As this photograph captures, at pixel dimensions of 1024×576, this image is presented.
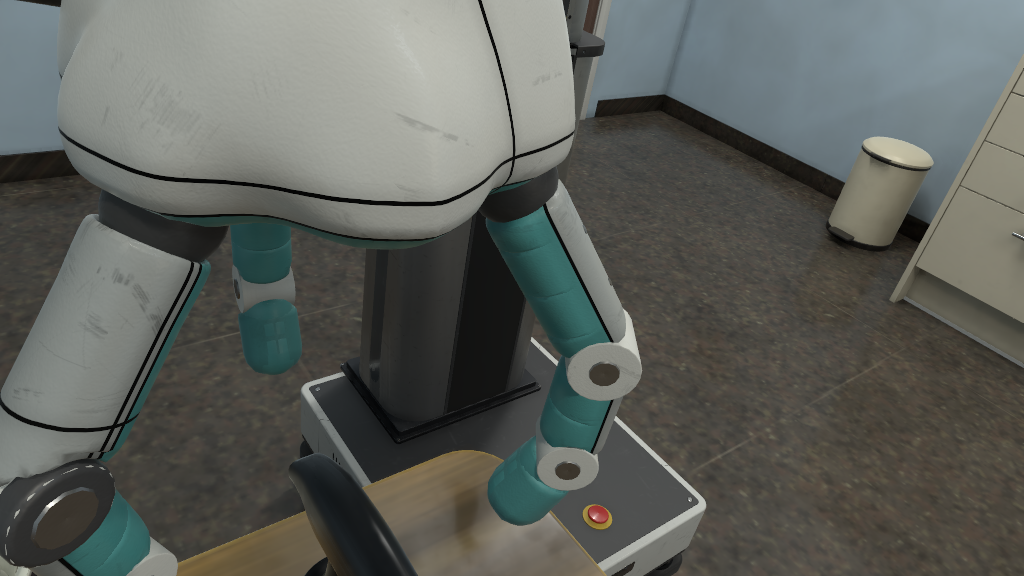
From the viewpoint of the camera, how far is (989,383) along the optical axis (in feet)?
6.86

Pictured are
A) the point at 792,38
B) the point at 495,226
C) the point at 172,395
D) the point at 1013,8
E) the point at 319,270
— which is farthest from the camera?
the point at 792,38

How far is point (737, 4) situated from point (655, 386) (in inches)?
88.13

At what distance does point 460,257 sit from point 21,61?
1.72 meters

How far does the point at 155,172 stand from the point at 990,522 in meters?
1.97

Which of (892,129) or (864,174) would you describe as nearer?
(864,174)

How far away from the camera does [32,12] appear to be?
1.96 meters

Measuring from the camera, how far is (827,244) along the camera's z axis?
8.898ft

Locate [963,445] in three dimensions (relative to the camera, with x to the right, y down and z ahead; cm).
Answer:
(115.9, 40.4, 182.9)

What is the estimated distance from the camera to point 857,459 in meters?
1.72

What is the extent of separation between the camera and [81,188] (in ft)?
7.15

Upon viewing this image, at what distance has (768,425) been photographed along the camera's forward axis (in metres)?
1.77

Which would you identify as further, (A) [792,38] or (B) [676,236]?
(A) [792,38]

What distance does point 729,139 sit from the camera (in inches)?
136.54

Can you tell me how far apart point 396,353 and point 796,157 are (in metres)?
2.63

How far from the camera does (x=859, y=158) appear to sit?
2.66m

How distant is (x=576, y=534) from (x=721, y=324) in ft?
3.90

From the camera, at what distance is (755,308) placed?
223.2 centimetres

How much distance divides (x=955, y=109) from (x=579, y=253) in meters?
3.07

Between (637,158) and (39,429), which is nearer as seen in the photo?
(39,429)

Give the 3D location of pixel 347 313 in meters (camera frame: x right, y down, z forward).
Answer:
(-0.433, 0.067, 1.874)

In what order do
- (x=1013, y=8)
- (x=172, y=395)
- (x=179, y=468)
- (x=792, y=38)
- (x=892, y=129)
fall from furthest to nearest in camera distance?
1. (x=792, y=38)
2. (x=892, y=129)
3. (x=1013, y=8)
4. (x=172, y=395)
5. (x=179, y=468)

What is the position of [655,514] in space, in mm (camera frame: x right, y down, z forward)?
(232, 366, 1151)
